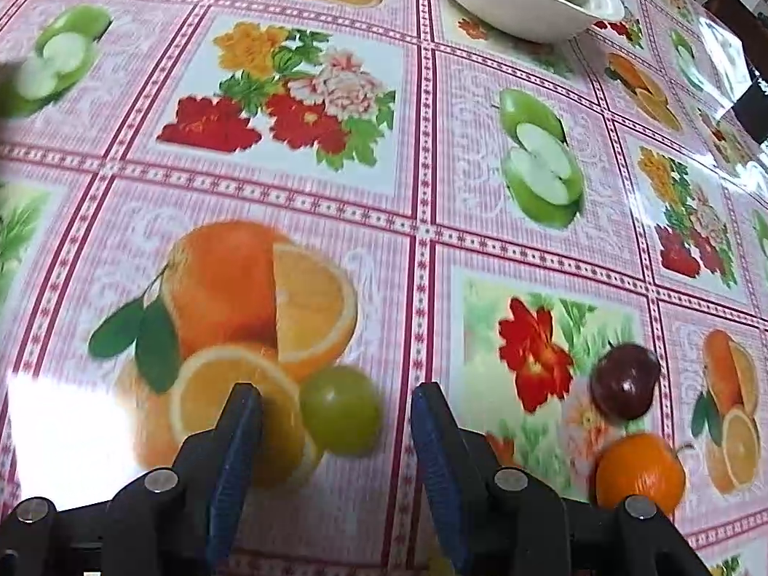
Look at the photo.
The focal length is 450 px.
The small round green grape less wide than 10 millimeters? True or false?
False
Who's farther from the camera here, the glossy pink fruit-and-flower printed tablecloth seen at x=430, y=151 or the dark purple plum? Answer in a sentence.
Comparing the glossy pink fruit-and-flower printed tablecloth with the dark purple plum, the object at greater depth is the glossy pink fruit-and-flower printed tablecloth.
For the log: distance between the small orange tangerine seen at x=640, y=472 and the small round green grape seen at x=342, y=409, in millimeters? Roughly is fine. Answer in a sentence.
The distance of the small orange tangerine from the small round green grape is about 101 millimeters.
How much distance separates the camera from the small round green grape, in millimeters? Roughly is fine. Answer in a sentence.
From the lens, the small round green grape is about 127 millimeters away.
